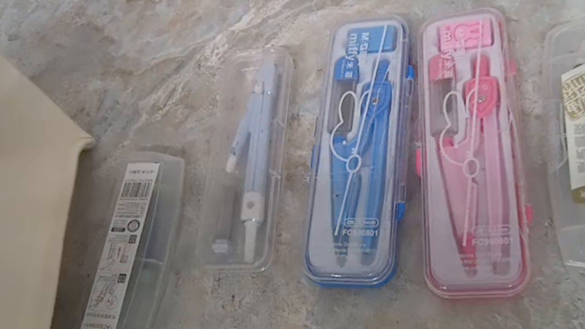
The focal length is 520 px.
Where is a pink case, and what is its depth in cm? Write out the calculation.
Pixel: (477, 211)
Endpoints: (457, 15), (483, 296)
Size in pixels = √((483 - 457)² + (296 - 15)²) = 282 px
Actual size ≈ 15.3 cm
Depth = focal length · actual size / size in pixels = 520 · 15.3 / 282 = 28.2 cm
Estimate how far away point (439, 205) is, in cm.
27.0
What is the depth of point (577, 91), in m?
0.277
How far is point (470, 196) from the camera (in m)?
0.266
